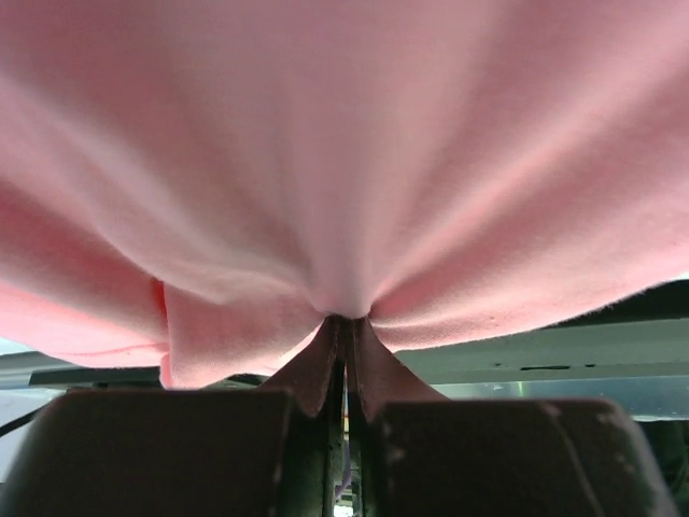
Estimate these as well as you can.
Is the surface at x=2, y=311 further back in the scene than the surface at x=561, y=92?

yes

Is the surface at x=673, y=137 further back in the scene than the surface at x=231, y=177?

no

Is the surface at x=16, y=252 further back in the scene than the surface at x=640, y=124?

yes

